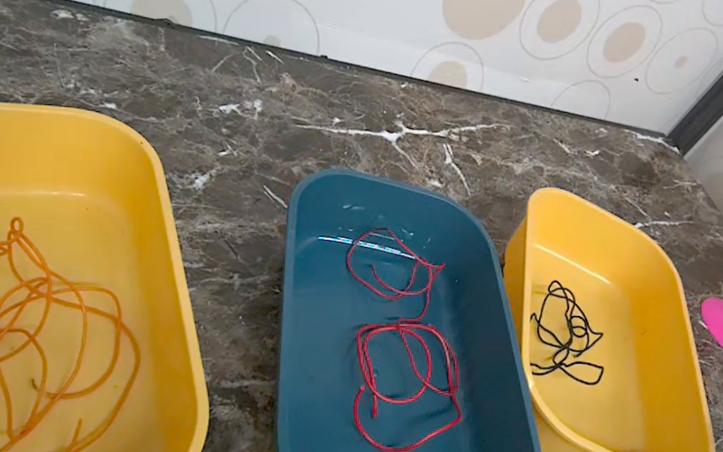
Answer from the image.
**Which object has the greater depth, point (x=509, y=362) or point (x=245, y=207)?**
point (x=245, y=207)

**What is the distance between the camera and point (x=673, y=451)? No need to be exact.**
I'd estimate 43 centimetres.

**Point (x=486, y=262) — depth? No need to be exact.**
Roughly 45 centimetres.

